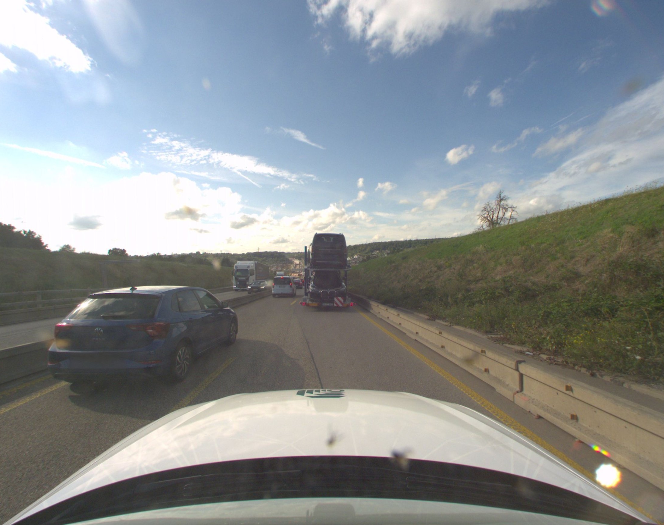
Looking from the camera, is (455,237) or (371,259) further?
(371,259)

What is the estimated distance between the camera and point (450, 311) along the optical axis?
396 inches

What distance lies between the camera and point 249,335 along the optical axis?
7951 millimetres

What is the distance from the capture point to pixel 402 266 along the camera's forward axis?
130ft

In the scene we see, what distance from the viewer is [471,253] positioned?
77.9 ft

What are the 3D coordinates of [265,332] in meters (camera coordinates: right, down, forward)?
(-1.93, 2.00, 8.24)

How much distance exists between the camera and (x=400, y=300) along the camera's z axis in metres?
17.1

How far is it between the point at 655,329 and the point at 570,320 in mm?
1471

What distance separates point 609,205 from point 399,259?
3117cm

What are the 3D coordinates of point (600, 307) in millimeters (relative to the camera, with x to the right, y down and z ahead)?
(5774, 974, 6604)

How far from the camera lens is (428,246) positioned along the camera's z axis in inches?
1670

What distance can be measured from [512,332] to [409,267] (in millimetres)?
27084

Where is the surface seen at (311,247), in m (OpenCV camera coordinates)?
(-1.05, -0.70, 14.39)

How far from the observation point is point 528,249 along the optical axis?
1770cm

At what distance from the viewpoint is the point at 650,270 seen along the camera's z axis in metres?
8.44

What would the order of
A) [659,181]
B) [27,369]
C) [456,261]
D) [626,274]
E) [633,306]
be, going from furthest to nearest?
[456,261] → [659,181] → [626,274] → [633,306] → [27,369]

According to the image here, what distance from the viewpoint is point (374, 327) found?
9.34 metres

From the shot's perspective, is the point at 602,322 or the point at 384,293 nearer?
the point at 602,322

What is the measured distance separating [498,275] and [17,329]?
2177 centimetres

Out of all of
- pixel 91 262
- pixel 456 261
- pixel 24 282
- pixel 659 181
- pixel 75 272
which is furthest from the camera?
pixel 91 262

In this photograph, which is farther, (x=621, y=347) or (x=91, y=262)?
(x=91, y=262)

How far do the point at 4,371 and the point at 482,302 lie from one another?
11284 mm

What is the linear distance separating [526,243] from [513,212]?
166 ft
